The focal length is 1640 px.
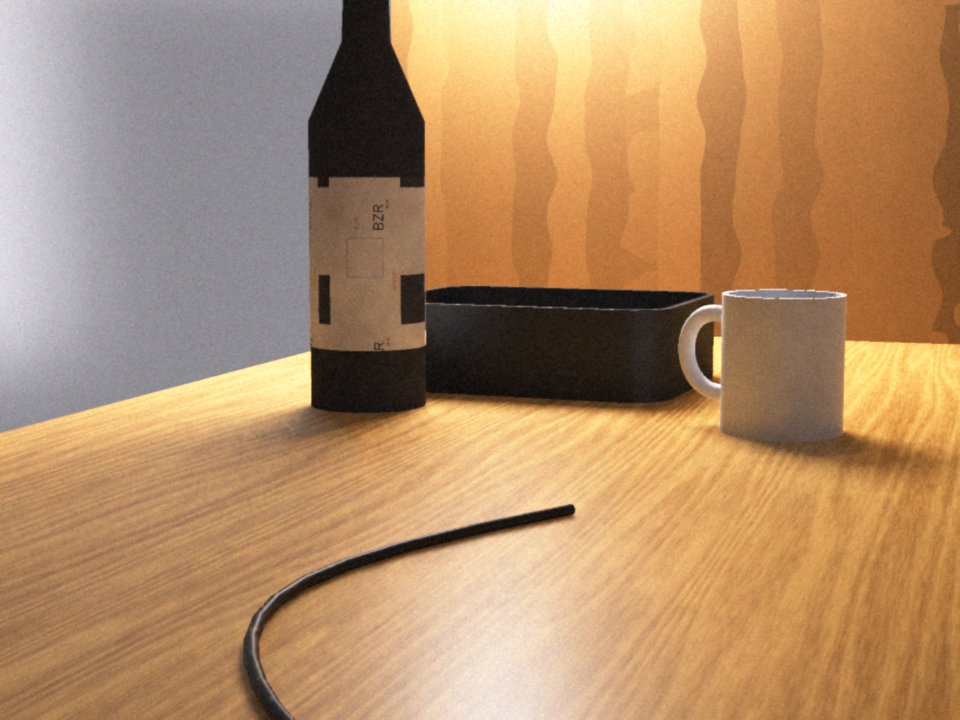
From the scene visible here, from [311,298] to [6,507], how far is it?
34.7 centimetres

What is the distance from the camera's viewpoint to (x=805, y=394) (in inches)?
37.11

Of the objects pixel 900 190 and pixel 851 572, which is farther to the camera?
pixel 900 190

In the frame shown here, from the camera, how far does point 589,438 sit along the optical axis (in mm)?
955

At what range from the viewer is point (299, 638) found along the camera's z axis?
1.799 ft

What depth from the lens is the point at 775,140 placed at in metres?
1.497

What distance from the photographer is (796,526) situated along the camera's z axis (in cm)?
72.1

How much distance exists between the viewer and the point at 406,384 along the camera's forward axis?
106.2 centimetres

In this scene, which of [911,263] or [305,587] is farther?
[911,263]

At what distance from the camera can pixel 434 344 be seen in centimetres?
114.3

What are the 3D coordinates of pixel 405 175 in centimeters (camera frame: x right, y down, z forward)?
(-4.7, -11.7, 104.6)

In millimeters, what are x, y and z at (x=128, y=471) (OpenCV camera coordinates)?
(-182, 58, 850)

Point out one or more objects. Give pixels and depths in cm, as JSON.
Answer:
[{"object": "mug", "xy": [774, 363], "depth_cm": 94.2}]

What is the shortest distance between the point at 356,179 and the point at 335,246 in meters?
0.045

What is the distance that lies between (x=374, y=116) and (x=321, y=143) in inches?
1.55

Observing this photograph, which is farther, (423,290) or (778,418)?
(423,290)

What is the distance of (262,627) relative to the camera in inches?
21.65

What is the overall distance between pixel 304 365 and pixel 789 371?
484 millimetres
